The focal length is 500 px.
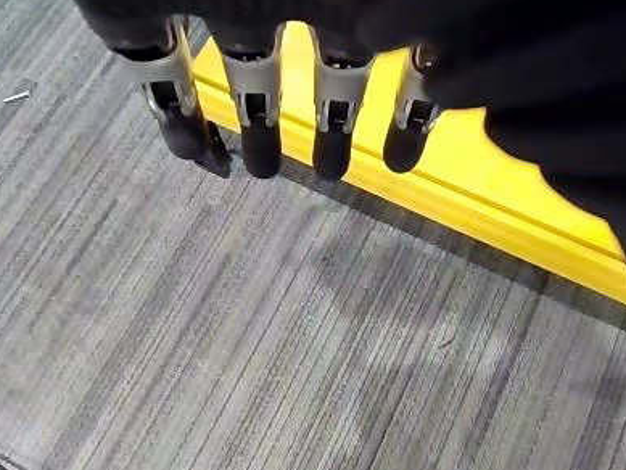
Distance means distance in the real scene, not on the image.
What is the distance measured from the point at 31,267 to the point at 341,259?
0.44 m

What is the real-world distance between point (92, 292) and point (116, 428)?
7.49 inches

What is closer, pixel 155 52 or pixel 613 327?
pixel 155 52

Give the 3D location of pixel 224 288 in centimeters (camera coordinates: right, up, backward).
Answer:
(-12.2, -7.5, -68.5)

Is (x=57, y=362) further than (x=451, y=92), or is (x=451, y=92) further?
(x=57, y=362)

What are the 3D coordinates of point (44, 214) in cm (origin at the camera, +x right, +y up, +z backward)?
(-39.8, 2.9, -74.6)

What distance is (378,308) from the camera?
25.94 inches

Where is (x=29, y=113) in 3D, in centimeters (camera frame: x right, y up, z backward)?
(-45.1, 19.2, -81.3)

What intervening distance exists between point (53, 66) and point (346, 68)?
2.830 ft

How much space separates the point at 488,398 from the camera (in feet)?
1.99

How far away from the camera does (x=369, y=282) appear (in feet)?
2.21

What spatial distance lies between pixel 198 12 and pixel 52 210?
76.4 cm

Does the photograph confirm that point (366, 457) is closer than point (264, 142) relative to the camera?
No

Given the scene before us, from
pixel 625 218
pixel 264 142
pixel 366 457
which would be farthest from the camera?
pixel 366 457

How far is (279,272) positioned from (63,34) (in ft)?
1.85

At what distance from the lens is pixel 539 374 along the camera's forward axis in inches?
24.27

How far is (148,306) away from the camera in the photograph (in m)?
0.68

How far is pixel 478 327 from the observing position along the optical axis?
63.7 cm

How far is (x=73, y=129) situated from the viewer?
797 mm

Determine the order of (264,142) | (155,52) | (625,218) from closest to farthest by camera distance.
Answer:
(625,218), (155,52), (264,142)

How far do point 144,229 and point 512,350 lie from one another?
0.53m

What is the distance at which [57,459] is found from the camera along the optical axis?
0.62 meters

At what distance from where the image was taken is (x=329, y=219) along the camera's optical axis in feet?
2.33
